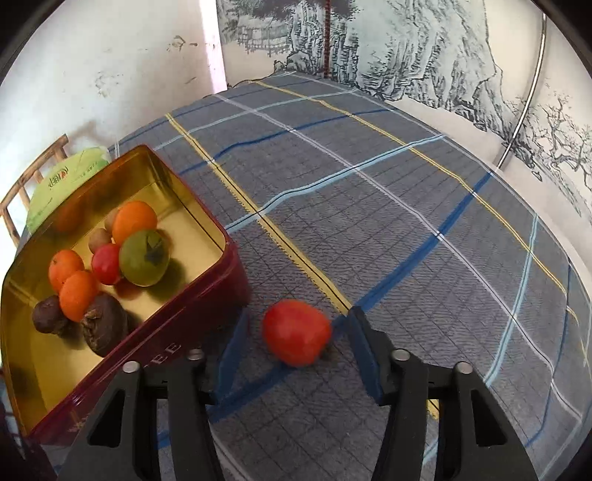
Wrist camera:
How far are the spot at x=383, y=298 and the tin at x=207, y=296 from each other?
Approximately 10.3 cm.
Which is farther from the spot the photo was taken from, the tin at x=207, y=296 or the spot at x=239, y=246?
The spot at x=239, y=246.
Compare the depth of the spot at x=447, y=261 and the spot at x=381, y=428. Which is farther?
The spot at x=447, y=261.
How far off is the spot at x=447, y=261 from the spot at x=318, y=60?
Approximately 60.7 cm.
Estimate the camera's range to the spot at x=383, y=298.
Approximately 13.5 cm.
